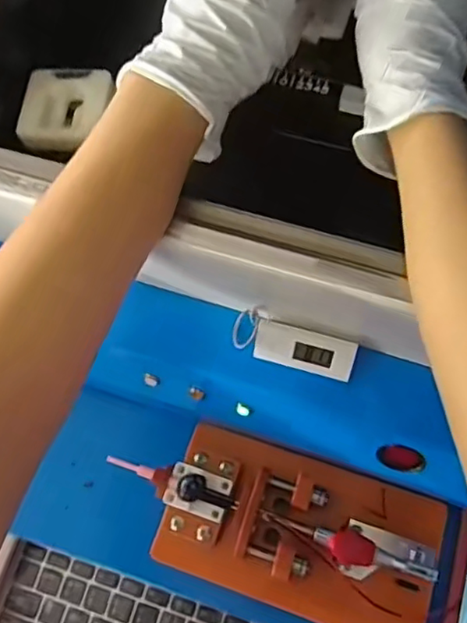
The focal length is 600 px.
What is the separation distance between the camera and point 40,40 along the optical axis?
363 millimetres

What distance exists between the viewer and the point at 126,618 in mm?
429

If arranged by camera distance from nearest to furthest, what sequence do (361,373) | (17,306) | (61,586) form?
(17,306) → (361,373) → (61,586)

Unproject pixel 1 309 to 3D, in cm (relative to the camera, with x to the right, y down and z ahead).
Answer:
(-9.6, -0.1, 25.1)

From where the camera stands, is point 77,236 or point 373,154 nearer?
point 77,236

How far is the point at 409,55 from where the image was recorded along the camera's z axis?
279 millimetres

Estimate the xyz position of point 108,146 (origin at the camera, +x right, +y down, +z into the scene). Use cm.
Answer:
(-5.7, -7.5, 27.1)

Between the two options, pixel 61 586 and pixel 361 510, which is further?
pixel 61 586

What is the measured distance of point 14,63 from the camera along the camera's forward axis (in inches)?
13.68

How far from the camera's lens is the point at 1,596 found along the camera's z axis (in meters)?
0.443

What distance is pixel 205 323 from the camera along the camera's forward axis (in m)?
0.357

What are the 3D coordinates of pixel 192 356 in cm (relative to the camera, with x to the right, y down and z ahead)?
(-2.5, 2.7, 36.2)

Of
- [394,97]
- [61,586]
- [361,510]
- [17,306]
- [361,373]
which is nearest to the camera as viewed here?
[17,306]

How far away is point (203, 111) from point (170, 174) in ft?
0.112

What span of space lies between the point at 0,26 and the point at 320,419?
292mm

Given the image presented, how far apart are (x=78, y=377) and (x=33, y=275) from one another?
0.052 metres

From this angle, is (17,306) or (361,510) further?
(361,510)

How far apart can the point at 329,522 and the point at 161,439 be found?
122 millimetres

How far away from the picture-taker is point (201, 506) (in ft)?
1.181

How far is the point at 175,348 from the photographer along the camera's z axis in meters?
0.364

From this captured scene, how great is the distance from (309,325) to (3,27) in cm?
24.5

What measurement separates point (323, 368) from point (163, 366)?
9.9 cm

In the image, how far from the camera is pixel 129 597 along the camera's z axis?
1.420 feet
